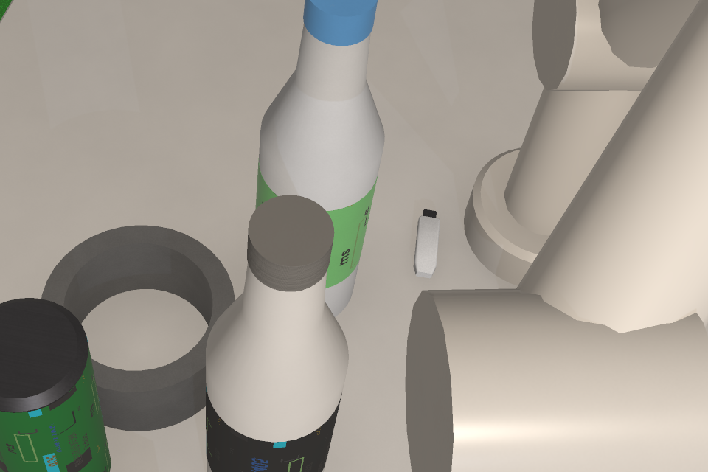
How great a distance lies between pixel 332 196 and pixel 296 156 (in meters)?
0.029

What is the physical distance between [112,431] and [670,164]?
1.216 ft

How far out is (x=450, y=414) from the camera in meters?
0.279

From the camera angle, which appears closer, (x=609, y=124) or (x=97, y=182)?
(x=609, y=124)

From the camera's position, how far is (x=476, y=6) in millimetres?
783

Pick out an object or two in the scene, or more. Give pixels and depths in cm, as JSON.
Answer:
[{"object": "plug", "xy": [426, 244], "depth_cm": 65.5}, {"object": "bottle", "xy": [277, 349], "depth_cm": 41.9}]

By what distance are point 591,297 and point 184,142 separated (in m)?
0.435

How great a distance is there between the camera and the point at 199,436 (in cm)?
58.0

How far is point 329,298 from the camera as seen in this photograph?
60.4cm

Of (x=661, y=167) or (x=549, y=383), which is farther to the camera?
(x=661, y=167)

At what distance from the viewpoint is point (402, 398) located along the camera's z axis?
0.605m

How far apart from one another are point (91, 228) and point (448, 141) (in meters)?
0.233

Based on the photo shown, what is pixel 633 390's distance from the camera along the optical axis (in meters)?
0.283

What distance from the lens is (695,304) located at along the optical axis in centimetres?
29.9

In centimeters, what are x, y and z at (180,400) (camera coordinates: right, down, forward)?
(-8.9, 8.4, 56.1)

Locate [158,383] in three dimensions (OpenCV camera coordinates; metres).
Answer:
(-0.097, 0.073, 0.542)

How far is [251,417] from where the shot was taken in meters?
0.443

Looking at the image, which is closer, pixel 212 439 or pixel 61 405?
pixel 61 405
